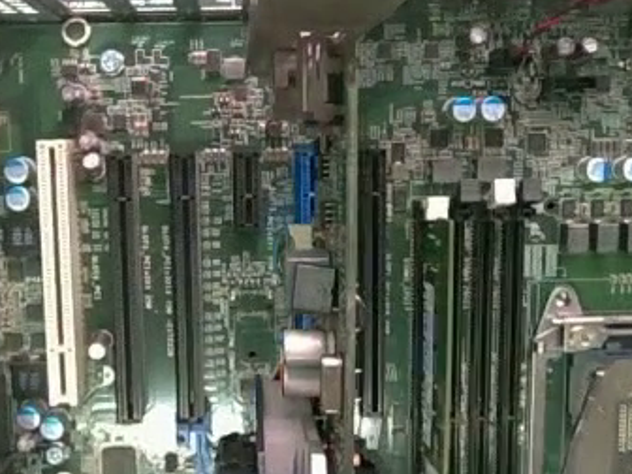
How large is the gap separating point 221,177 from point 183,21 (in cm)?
5.2

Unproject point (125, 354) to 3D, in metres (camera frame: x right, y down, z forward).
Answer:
(-0.063, 0.039, 0.240)

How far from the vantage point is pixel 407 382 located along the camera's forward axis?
0.259 metres

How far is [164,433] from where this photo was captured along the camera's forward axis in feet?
0.825

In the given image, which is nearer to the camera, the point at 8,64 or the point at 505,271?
the point at 8,64

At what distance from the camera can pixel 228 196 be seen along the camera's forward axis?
246 mm

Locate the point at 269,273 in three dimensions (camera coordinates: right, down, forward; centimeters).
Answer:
(-1.6, 1.2, 25.0)

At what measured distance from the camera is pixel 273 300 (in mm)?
251

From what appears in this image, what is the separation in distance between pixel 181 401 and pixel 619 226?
0.524ft

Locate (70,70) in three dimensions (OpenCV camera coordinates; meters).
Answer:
(-0.080, -0.054, 0.235)

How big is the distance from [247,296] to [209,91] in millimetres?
70

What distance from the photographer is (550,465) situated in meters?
0.268

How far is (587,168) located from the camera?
0.821 feet

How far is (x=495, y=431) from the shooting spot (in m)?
0.264

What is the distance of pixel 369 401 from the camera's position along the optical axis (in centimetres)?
25.8

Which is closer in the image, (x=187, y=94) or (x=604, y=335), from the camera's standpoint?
(x=187, y=94)

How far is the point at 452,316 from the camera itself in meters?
0.257

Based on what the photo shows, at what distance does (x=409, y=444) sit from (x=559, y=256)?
8.3 cm

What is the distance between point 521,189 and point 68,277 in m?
0.145

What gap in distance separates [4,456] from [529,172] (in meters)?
0.199

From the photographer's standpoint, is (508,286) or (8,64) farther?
(508,286)
